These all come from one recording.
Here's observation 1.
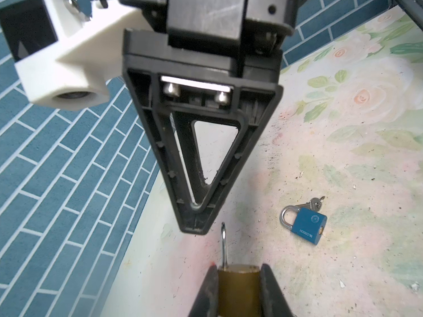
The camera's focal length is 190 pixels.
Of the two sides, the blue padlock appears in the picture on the right.
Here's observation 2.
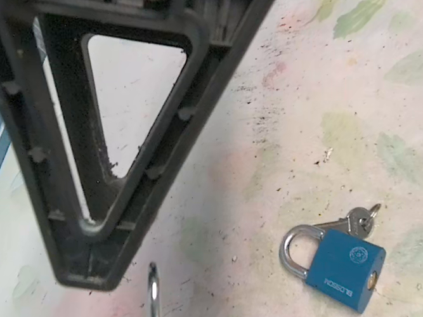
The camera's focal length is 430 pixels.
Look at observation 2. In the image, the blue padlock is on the right.
